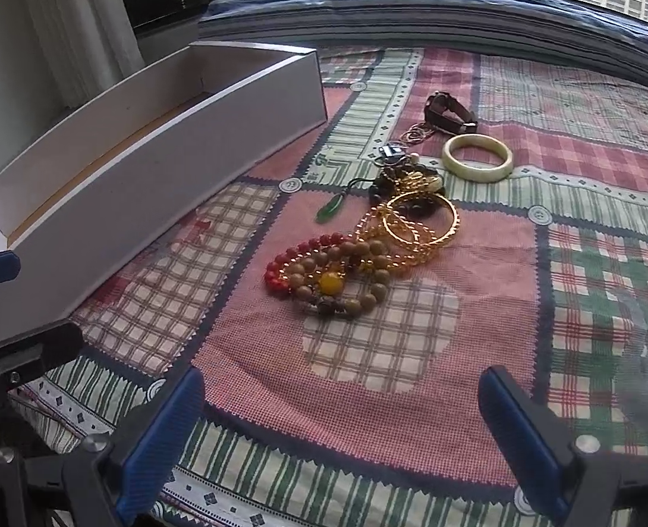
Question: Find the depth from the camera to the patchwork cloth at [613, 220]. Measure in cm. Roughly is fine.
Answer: about 27 cm

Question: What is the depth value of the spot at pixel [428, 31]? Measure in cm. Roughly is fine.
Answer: about 55 cm

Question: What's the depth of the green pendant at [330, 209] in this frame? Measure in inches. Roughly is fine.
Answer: about 13 in

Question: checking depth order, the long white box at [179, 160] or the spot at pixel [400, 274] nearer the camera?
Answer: the spot at pixel [400, 274]

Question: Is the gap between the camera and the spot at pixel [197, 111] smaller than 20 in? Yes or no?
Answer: yes

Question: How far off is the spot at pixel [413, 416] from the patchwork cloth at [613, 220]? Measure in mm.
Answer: about 266 mm

